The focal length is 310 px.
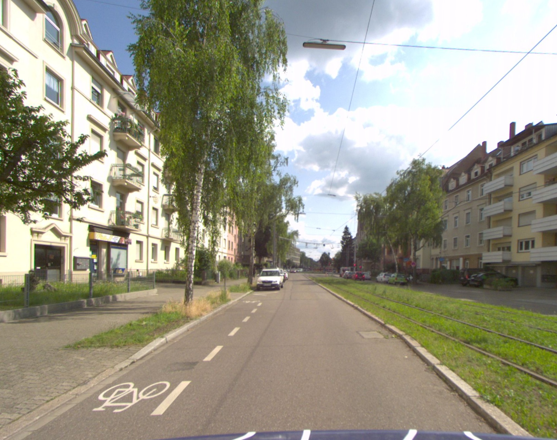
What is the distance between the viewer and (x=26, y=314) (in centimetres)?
831

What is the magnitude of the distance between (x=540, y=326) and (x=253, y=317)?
29.4ft

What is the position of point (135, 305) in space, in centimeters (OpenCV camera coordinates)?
(-547, 335, 1230)

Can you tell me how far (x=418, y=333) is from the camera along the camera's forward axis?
6999 millimetres

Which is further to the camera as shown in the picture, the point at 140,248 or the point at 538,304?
the point at 140,248

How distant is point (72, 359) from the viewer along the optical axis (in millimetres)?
5516

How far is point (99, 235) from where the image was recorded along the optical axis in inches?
827

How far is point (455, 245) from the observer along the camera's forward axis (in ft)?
149

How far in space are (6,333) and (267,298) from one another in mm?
10962

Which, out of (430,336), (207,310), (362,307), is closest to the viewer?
(430,336)

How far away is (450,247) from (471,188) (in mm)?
9423

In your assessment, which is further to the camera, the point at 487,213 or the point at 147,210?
the point at 487,213

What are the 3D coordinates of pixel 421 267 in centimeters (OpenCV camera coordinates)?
(2579, 842, 5346)

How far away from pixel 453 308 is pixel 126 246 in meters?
22.2

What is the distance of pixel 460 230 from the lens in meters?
44.2

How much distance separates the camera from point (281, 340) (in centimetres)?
698

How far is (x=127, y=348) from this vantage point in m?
6.16

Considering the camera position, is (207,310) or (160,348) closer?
(160,348)

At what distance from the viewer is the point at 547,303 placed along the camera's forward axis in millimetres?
16615

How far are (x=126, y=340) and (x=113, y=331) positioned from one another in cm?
100

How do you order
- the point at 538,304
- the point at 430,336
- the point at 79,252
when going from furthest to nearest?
the point at 79,252, the point at 538,304, the point at 430,336

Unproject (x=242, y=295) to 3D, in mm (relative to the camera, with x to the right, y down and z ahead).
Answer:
(-2061, 4535, 18413)

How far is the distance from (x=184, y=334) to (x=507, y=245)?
1560 inches
